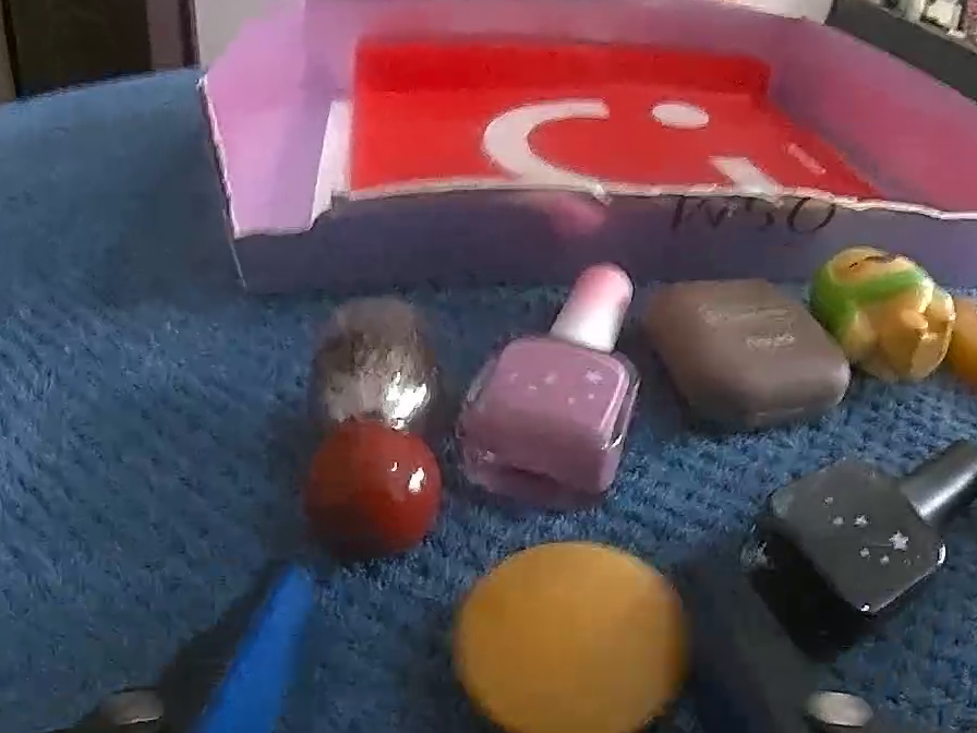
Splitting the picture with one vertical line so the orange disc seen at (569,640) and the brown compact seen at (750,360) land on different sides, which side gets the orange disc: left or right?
left
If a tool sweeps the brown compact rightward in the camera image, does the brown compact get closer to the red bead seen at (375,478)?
no
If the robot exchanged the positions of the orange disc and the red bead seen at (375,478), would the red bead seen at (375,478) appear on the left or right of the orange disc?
right
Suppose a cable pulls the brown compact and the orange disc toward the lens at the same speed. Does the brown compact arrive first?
no
